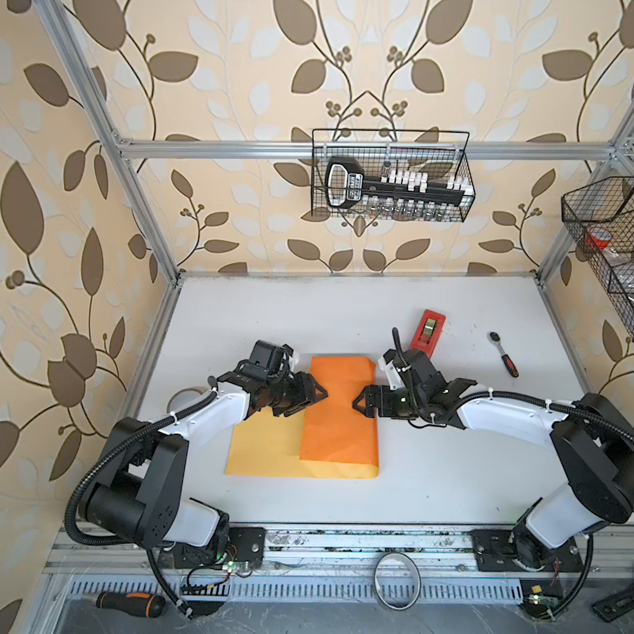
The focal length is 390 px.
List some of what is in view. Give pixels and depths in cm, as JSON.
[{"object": "ratchet wrench red handle", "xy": [493, 336], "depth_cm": 106.3}]
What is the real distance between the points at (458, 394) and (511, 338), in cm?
49.9
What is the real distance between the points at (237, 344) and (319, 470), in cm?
33.9
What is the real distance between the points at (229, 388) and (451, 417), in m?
0.37
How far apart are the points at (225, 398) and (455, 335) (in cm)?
70.3
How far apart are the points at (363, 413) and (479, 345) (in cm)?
43.4
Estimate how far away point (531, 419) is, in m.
0.52
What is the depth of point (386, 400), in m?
0.80
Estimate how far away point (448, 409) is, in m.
0.65
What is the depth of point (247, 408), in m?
0.64
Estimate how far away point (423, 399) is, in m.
0.70
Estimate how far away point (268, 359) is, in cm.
71.3
